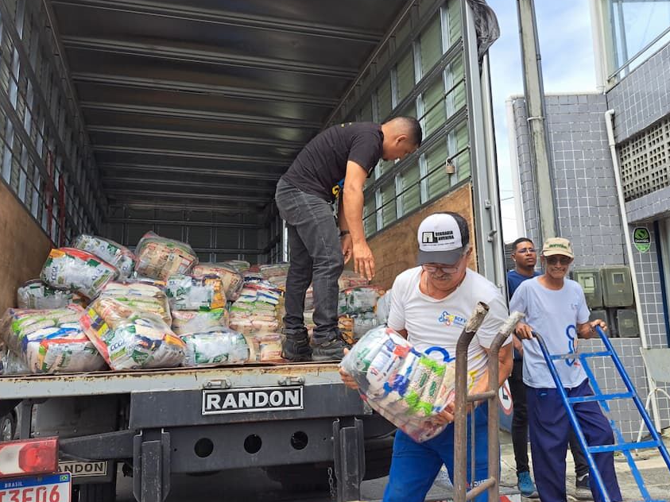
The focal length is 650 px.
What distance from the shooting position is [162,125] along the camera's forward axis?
6.57 meters

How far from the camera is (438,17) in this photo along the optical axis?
4366 mm

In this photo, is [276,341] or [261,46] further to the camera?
[261,46]

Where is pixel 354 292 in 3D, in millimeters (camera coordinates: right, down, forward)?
(133, 289, 4494)

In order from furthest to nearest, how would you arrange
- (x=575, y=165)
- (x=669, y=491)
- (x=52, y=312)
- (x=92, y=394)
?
(x=575, y=165) > (x=669, y=491) > (x=52, y=312) > (x=92, y=394)

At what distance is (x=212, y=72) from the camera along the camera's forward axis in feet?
18.8

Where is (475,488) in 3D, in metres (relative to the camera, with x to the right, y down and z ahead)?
(0.36, 0.61, 1.69)

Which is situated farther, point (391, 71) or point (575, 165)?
point (575, 165)

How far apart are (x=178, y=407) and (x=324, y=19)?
137 inches

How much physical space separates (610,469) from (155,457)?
218 cm

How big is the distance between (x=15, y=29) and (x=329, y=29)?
2.35m

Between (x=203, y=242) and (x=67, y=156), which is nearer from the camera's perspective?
(x=67, y=156)

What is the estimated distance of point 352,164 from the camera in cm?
337

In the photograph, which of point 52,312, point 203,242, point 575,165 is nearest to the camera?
point 52,312

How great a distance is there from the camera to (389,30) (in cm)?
520

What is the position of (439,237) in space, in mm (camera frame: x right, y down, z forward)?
(350, -44, 2151)

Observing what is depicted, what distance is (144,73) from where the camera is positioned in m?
5.66

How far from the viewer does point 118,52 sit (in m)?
5.32

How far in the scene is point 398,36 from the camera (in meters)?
5.12

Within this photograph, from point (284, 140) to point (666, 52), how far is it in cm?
381

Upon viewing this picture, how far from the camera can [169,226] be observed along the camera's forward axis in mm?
8298

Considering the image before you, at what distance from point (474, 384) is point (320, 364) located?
922mm

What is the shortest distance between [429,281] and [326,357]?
113 centimetres
